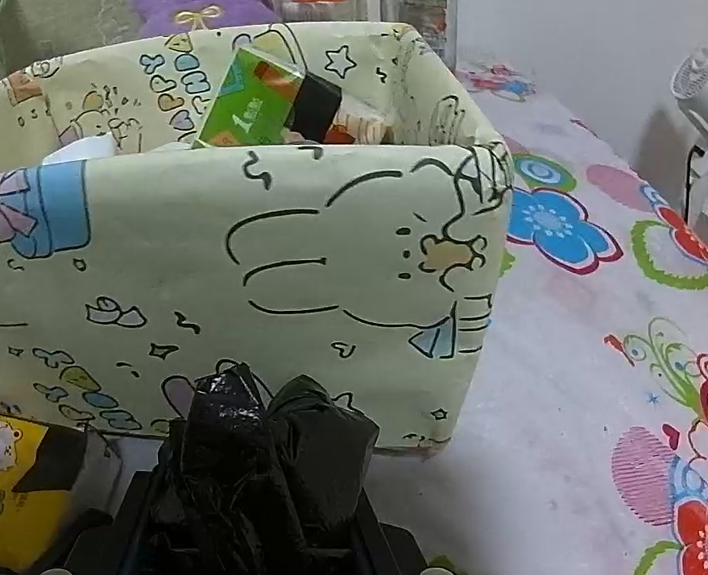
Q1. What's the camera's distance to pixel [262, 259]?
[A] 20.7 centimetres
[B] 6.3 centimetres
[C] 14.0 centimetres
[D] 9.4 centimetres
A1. D

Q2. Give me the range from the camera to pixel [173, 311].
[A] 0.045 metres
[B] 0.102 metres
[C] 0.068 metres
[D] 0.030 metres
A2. B

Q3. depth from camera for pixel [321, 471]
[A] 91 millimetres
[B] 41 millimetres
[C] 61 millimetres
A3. A

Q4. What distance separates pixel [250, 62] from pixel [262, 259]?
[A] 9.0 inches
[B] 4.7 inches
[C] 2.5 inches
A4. B

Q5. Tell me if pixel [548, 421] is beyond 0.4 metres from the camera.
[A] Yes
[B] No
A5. B

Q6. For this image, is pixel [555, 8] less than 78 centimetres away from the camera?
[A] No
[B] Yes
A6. B

